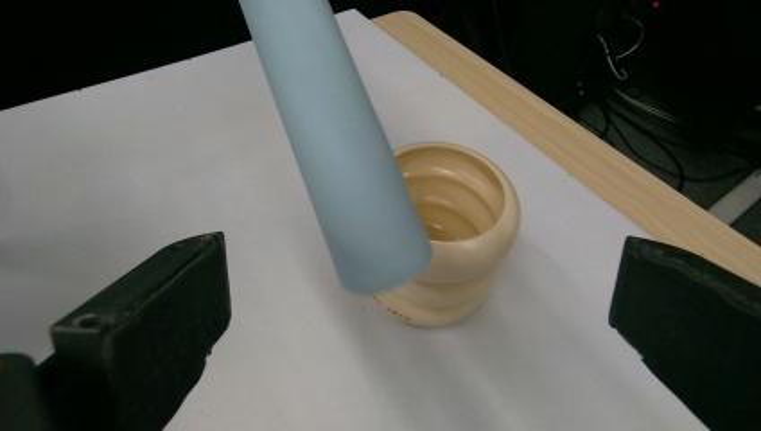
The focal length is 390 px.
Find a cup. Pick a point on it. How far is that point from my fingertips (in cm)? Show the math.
Where the fingertips would meet: pixel (411, 238), depth ~ 11.2 cm
Cup: pixel (463, 194), depth ~ 27.6 cm
Forward = object depth - fingertip depth = 27.6 - 11.2 = 16.4 cm
Right of the fingertips ~ 5.0 cm
Down from the fingertips ~ -2.1 cm
Straight-line distance = sqrt(forward**2 + right**2 + down**2) = sqrt(16.4**2 + 5.0**2 + (-2.1)**2) = 17.3 cm
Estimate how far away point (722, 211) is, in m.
1.174
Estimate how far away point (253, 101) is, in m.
0.443
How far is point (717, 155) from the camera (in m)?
1.362
